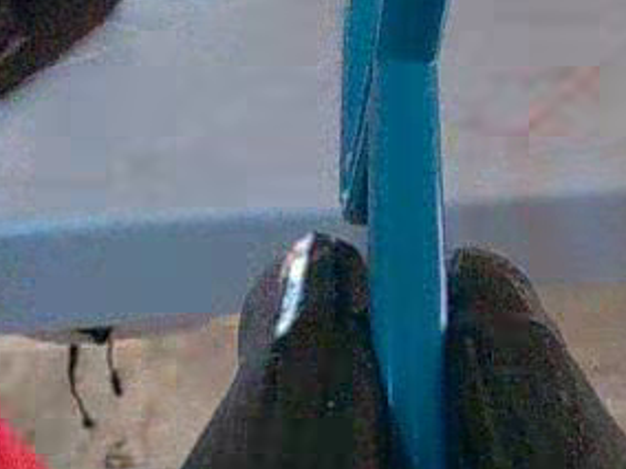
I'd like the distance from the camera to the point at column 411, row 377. about 7.2 cm
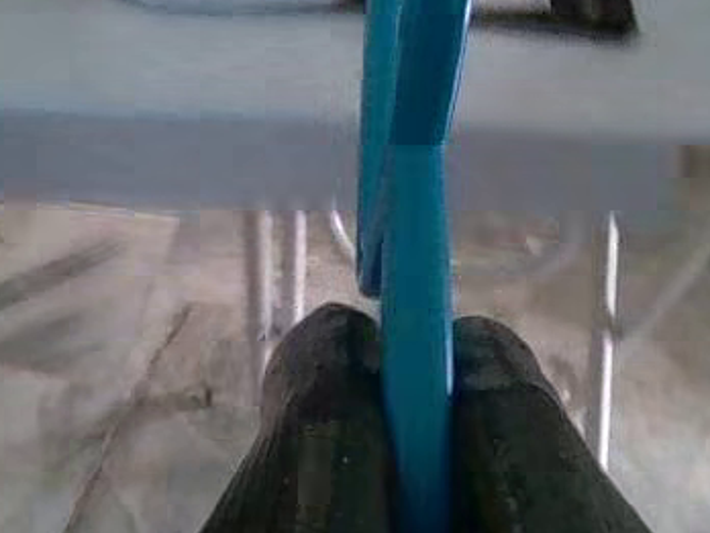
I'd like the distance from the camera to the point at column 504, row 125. about 32.2 cm
